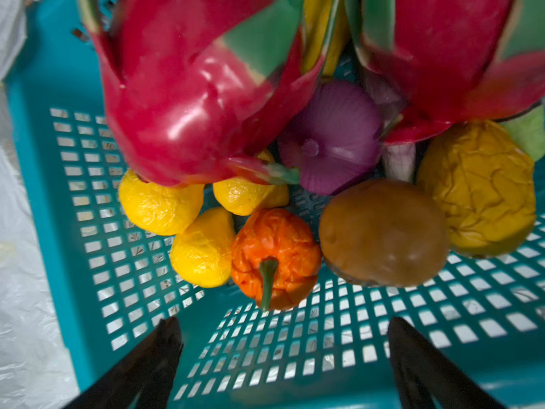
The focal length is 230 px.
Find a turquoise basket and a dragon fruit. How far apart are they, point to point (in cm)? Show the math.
Turquoise basket: pixel (523, 316), depth ≈ 9.6 cm
Dragon fruit: pixel (205, 86), depth ≈ 8.7 cm
Offset across the image ≈ 15.6 cm
Depth offset = 9.6 − 8.7 = 0.9 cm
Distance = √(offset across the image² + depth offset²) = √(15.6² + 0.9²) = 15.6 cm
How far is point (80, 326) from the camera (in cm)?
14.1
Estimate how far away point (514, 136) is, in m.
0.139
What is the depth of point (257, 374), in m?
0.129
